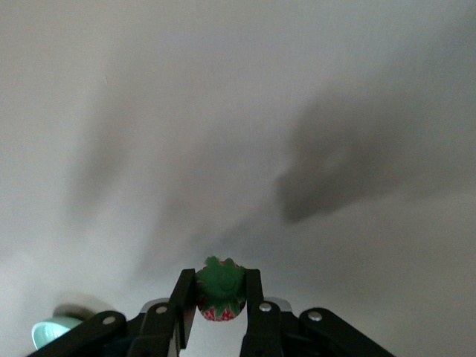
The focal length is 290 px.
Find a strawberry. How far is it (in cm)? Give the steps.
Pixel: (220, 280)
Endpoints: (220, 261), (220, 320)
Span in the image = 320 - 261 = 59 px
Actual span ~ 2.9 cm
Depth = focal length * actual span / span in the image = 290 * 2.9 / 59 = 14.3 cm
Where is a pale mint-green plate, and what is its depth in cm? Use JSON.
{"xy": [45, 331], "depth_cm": 40.6}
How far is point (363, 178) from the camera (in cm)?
18.0
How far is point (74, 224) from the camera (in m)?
0.31
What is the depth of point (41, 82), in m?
0.24
